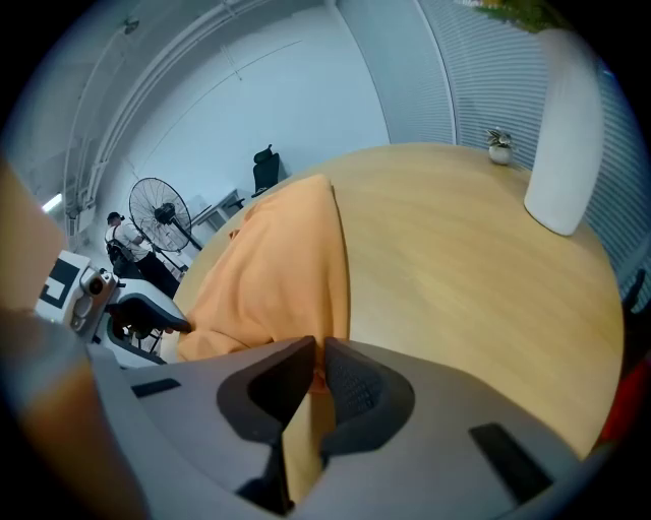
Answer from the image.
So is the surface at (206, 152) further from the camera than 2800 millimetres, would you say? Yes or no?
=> no
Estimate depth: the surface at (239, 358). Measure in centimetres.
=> The distance between the lens and the surface at (239, 358) is 6.6 centimetres.
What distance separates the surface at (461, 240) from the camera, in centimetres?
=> The surface at (461, 240) appears at a camera distance of 12.4 centimetres.
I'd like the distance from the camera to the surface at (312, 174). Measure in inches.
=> From the lens, the surface at (312, 174) is about 21.1 inches away.
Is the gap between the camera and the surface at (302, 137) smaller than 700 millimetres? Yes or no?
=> no
